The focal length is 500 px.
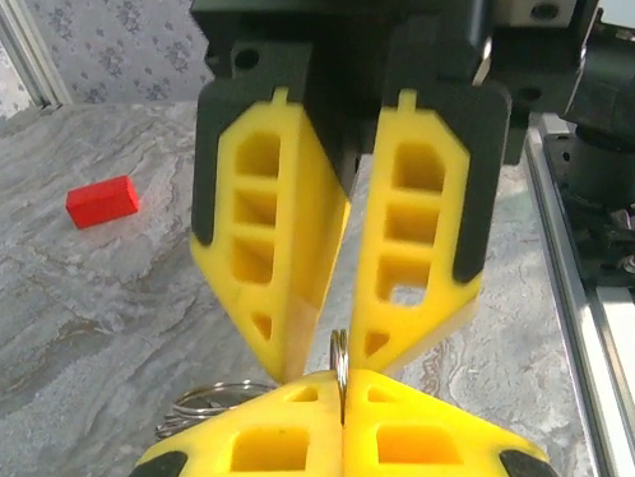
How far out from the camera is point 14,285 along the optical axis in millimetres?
447

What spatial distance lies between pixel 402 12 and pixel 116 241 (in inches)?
16.78

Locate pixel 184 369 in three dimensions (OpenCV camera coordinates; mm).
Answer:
(-91, 90, 352)

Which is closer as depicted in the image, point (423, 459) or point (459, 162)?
point (423, 459)

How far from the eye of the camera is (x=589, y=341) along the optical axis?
320 millimetres

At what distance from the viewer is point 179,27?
0.721 meters

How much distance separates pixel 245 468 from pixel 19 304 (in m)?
0.428

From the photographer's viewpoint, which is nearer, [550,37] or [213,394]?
[550,37]

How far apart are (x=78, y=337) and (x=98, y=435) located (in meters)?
0.093

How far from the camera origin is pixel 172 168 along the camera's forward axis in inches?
22.05

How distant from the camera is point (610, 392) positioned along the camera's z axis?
293 mm

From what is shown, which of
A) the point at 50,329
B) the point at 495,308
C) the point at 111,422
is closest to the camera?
the point at 111,422

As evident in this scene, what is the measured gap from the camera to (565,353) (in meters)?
0.316

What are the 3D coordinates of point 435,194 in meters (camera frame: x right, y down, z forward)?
(0.024, -0.009, 0.100)

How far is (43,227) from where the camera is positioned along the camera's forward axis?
50.7cm

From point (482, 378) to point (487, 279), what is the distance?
85 millimetres

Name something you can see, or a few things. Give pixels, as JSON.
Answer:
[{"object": "keyring", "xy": [341, 353]}]

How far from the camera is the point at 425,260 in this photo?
0.333 feet
